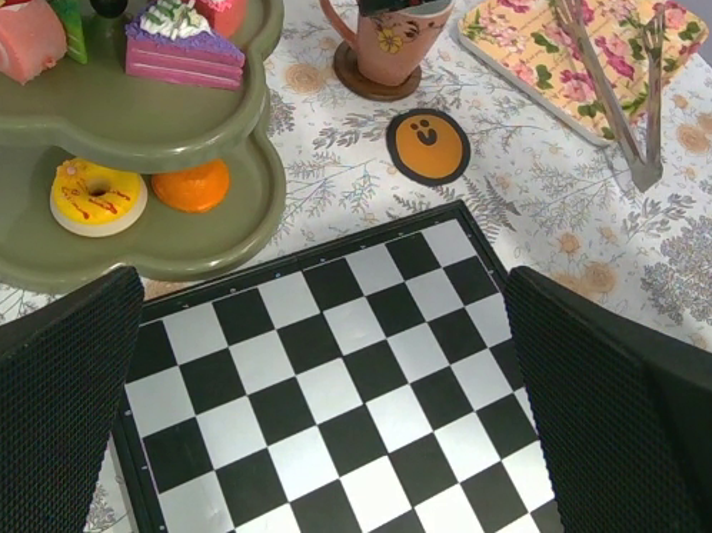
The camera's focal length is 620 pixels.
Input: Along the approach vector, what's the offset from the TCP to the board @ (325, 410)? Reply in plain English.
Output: About 7.3 cm.
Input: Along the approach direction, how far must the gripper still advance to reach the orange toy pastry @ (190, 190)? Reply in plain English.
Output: 23.0 cm.
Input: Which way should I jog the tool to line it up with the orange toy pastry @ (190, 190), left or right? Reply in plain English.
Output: Looks like left.
